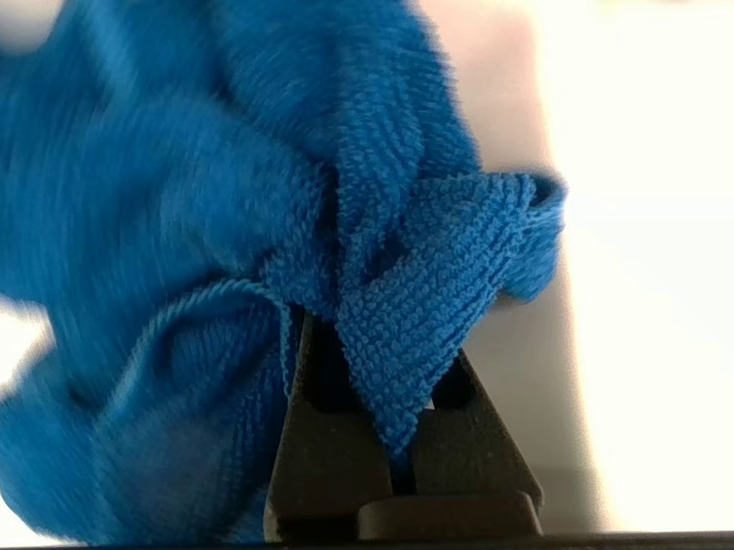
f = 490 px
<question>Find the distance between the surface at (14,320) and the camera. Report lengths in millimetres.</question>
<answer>169 millimetres</answer>
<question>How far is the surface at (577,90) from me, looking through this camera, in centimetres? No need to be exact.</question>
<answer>19 centimetres</answer>
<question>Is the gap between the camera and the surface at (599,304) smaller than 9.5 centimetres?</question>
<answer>No</answer>
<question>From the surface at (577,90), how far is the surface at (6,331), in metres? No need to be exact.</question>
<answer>0.23 metres</answer>
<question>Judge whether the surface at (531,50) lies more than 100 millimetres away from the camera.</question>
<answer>Yes</answer>
